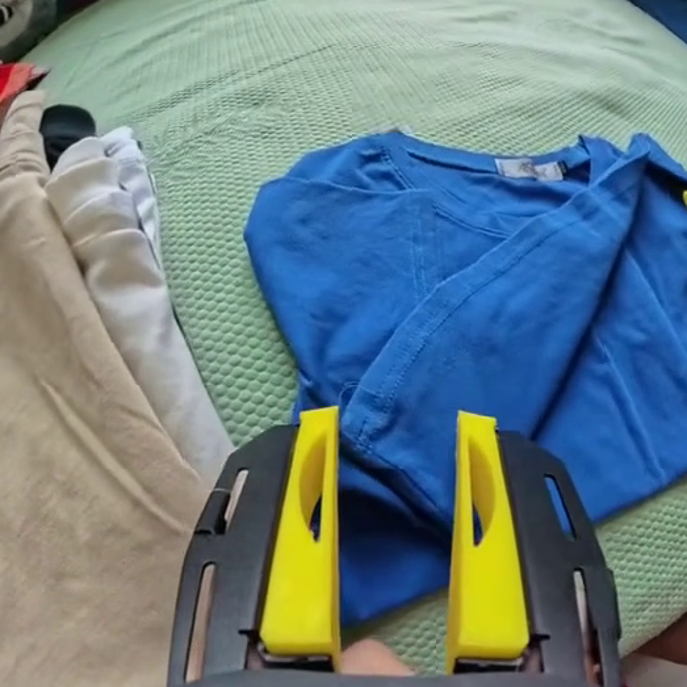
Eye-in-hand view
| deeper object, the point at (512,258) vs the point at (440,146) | the point at (440,146) |
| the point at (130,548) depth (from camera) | 11 cm |
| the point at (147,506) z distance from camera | 12 cm |
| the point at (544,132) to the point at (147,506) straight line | 40 cm |
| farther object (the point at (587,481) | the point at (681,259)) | the point at (681,259) |
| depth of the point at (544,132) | 29 cm |
